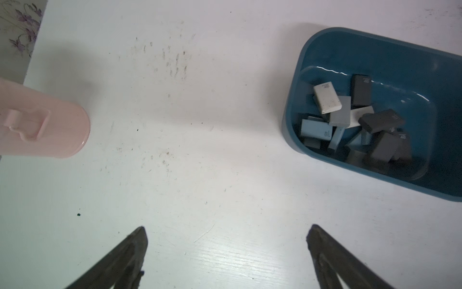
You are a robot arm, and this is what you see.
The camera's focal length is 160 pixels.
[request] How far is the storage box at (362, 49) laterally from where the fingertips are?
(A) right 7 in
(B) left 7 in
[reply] A
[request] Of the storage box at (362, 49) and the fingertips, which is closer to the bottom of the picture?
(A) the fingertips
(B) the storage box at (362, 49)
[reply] A
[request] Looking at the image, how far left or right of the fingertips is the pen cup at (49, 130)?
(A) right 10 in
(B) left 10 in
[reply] B
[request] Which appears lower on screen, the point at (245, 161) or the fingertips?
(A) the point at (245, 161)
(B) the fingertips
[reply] B
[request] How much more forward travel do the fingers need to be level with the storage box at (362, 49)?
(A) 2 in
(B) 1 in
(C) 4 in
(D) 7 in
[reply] D
